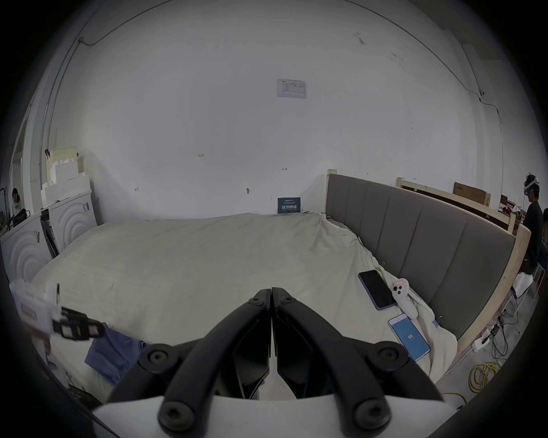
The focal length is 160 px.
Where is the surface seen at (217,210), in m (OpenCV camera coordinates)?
(-0.436, -0.068, 1.194)

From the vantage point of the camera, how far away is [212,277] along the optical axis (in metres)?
0.518

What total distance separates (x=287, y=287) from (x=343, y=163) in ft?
3.589

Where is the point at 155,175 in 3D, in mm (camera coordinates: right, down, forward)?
(-948, -348, 1040)

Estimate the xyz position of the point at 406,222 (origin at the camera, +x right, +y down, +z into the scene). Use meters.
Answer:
(0.442, 0.010, 0.425)

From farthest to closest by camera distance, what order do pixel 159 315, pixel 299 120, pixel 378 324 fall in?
pixel 299 120
pixel 159 315
pixel 378 324

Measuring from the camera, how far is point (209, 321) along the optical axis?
35.3cm

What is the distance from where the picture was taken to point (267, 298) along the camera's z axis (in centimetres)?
9.3

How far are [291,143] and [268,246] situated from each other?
0.781m

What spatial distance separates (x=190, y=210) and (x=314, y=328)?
4.273ft

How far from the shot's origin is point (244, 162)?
3.631ft

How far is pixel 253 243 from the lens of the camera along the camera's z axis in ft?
2.495

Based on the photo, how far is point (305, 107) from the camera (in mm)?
1007

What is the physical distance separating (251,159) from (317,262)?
851mm

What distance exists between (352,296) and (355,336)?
0.142 meters

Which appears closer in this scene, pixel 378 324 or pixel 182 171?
pixel 378 324

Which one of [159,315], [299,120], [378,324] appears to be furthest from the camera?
[299,120]

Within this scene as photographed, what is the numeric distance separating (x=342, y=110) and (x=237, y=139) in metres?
0.853

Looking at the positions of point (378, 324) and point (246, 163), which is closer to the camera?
point (378, 324)

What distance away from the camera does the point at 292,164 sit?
3.770 ft

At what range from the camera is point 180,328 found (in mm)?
317

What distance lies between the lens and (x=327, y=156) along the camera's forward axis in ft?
3.782
